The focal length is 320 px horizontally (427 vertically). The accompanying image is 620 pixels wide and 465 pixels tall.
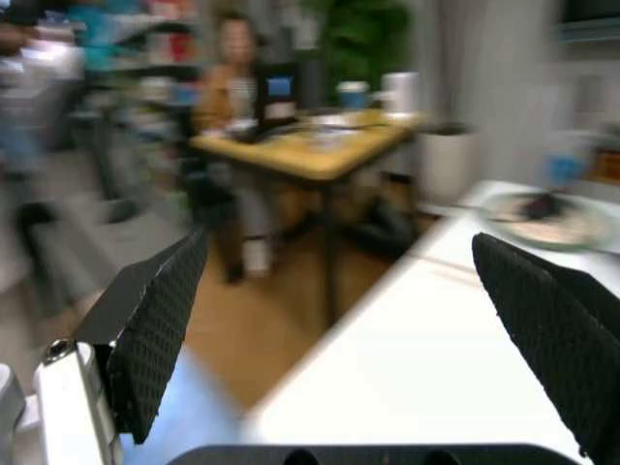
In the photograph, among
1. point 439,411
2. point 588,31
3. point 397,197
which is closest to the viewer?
point 439,411

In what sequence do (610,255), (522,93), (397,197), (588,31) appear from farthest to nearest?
(397,197) > (522,93) > (588,31) > (610,255)

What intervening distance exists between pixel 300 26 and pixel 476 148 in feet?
5.308

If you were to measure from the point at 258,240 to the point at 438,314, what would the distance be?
1463 mm

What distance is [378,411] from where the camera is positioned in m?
0.388

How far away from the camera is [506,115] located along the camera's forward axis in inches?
84.18

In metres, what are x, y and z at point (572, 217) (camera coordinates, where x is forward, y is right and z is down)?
(0.647, 0.553, -0.026)

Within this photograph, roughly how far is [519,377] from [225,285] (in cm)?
186.9

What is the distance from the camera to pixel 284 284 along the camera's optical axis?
2010mm

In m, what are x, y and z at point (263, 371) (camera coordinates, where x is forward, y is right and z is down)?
(1.519, -0.208, 0.500)

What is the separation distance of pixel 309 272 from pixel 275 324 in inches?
16.40

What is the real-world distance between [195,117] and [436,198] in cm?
169.4

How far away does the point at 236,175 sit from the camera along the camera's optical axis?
181.5 centimetres

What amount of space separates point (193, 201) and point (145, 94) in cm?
140.9

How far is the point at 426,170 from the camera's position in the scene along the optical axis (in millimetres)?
2233

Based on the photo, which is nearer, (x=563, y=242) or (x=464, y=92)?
(x=563, y=242)

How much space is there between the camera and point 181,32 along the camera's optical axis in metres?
2.320

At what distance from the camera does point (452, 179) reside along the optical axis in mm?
2173

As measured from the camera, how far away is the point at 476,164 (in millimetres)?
2355

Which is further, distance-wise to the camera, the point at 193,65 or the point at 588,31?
the point at 193,65

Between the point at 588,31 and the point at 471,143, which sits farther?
the point at 471,143

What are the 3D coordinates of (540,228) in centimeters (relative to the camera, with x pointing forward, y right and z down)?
(63.1, 47.3, -0.9)

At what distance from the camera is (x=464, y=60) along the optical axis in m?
2.196
